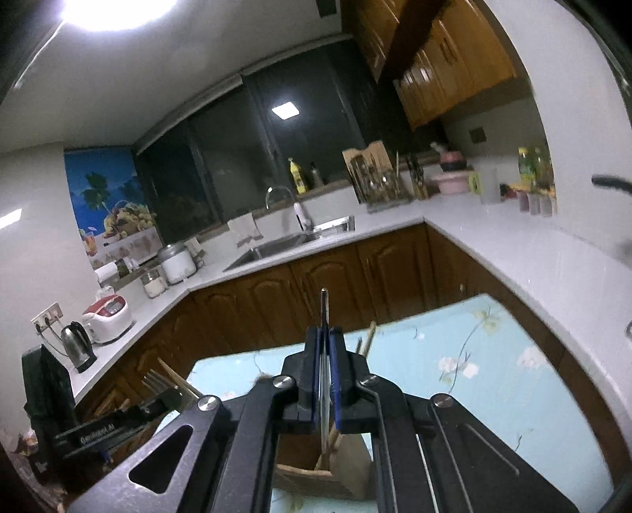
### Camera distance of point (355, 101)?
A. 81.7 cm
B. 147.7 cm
B

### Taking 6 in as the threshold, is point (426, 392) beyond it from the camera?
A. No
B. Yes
B

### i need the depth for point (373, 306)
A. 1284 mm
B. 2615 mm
A

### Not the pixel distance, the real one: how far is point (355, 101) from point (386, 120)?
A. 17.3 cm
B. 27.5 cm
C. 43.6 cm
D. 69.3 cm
B

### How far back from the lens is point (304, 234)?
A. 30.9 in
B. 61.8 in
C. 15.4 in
B

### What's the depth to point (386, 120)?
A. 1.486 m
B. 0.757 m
A

